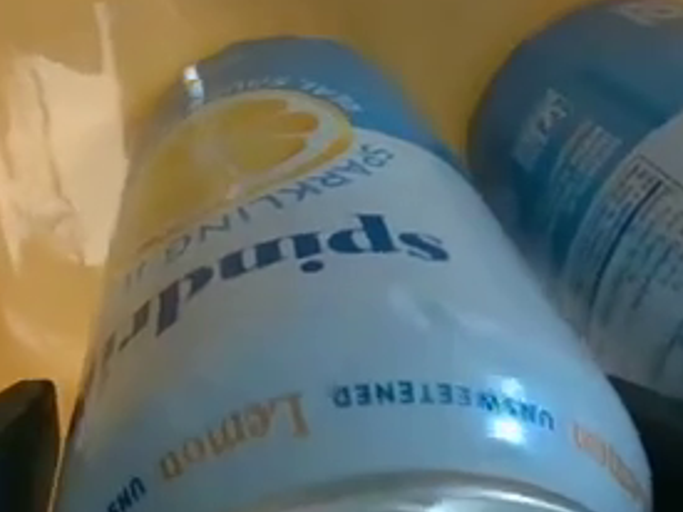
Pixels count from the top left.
- blue can in view: Yes
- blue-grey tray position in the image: Not found
